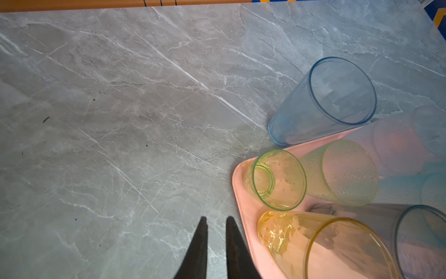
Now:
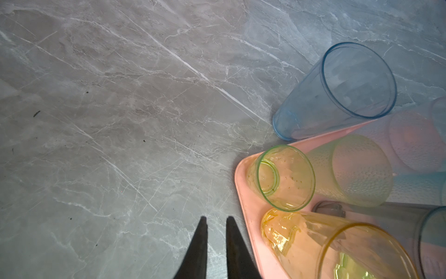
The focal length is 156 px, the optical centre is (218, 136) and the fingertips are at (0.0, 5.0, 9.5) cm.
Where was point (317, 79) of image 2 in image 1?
[306, 89]
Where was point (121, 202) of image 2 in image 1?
[124, 204]
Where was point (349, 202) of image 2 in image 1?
[340, 202]
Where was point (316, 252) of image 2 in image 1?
[304, 245]
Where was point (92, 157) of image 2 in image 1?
[97, 160]
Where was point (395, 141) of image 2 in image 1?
[380, 145]
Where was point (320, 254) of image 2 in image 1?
[308, 245]
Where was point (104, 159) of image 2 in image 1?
[109, 162]
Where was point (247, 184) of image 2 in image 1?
[244, 187]
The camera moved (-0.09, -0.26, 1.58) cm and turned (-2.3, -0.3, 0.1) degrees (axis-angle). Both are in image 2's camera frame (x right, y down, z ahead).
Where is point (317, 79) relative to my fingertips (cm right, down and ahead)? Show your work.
Same point in image 1: (306, 89)
Lens distortion: small
With the camera's turn undone = (306, 89) rotated by (2.3, 0.3, -0.1) degrees = (308, 82)
Shift in x = 308 - 317 = -9 px, too small to triangulate
Estimated depth ≈ 15.8 cm
Right of the camera ≈ 10.1 cm
Down from the camera ≈ -5.5 cm
Offset = (right, down, depth) - fingertips = (10.1, -5.5, 15.8) - (0.0, 5.0, 9.5) = (10.1, -10.5, 6.3) cm
Between the fingers? no
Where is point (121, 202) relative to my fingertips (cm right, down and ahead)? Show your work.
Same point in image 1: (124, 204)
Lens distortion: small
With the camera's turn undone = (124, 204) rotated by (2.3, 0.3, -0.1) degrees = (127, 197)
Shift in x = 127 - 121 = 6 px, too small to triangulate
Estimated depth ≈ 23.4 cm
Right of the camera ≈ -14.5 cm
Down from the camera ≈ 9.2 cm
Offset = (right, down, depth) - fingertips = (-14.5, 9.2, 23.4) - (0.0, 5.0, 9.5) = (-14.5, 4.2, 13.9) cm
Between the fingers? no
